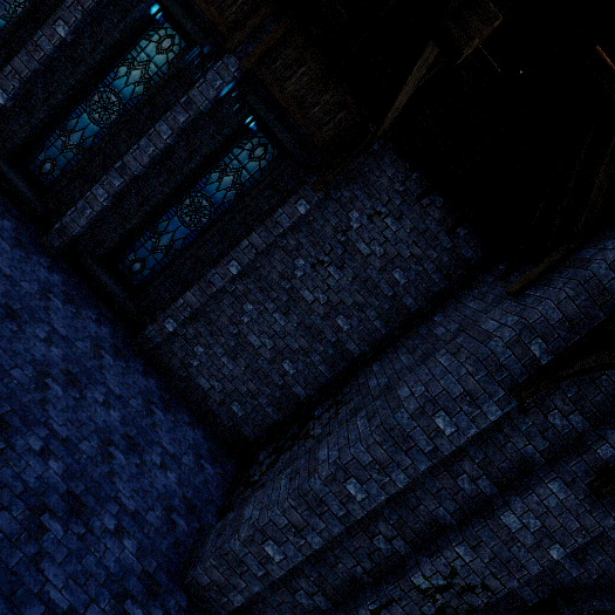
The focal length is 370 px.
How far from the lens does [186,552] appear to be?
609cm

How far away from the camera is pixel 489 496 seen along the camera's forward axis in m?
5.52

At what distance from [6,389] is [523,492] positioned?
726 centimetres

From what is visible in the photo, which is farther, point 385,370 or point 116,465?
point 385,370

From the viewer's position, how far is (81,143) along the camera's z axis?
316 inches

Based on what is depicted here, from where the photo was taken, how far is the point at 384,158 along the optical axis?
24.6ft

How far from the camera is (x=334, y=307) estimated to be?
8.12m

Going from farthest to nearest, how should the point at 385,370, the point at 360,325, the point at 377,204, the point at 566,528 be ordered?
the point at 360,325 → the point at 377,204 → the point at 385,370 → the point at 566,528

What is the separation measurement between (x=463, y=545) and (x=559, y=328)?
3.15 meters

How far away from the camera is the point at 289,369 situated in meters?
8.43

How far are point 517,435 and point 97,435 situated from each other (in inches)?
247

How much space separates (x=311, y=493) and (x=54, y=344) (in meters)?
5.04

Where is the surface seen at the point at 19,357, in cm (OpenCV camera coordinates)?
(-452, 77, 578)

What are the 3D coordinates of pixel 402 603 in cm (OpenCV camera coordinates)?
(130, 408, 556)

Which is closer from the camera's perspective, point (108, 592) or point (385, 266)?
point (108, 592)

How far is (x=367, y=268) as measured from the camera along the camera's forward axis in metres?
7.94

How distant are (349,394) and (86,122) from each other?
324 inches

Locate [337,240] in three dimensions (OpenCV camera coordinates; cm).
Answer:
(63, -144, 785)

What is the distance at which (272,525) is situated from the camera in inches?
213

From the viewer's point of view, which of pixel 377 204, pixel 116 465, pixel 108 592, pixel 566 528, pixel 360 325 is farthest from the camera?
pixel 360 325

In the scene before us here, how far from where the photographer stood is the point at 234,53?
7120 millimetres

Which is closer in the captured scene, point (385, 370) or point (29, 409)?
point (29, 409)

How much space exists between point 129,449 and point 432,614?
5.17 meters
